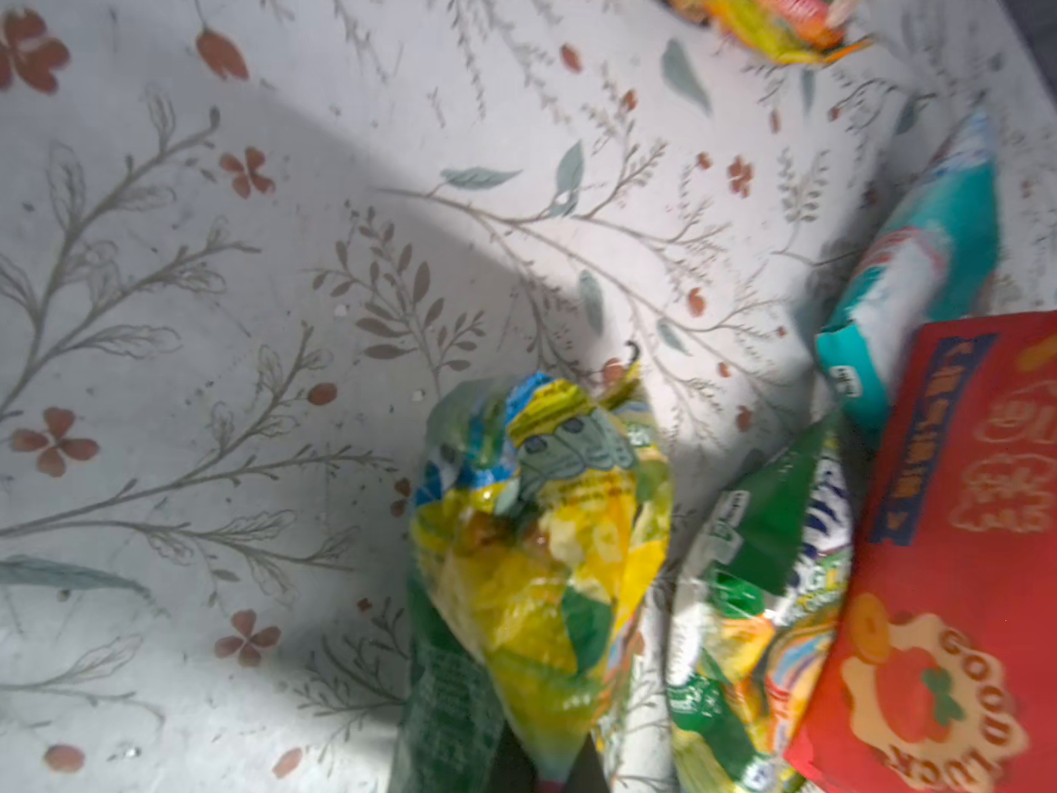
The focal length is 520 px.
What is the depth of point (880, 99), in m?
0.285
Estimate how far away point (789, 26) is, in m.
0.207
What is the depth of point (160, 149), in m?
0.125
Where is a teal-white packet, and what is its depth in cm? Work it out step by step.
Location: (913, 273)
Edges: (838, 395), (996, 167)
Size in the image = √((996 - 838)² + (395 - 167)²) = 277 px
True size ≈ 13.6 cm
Distance from the camera = focal length × true size / size in the image = 520 × 13.6 / 277 = 25.5 cm
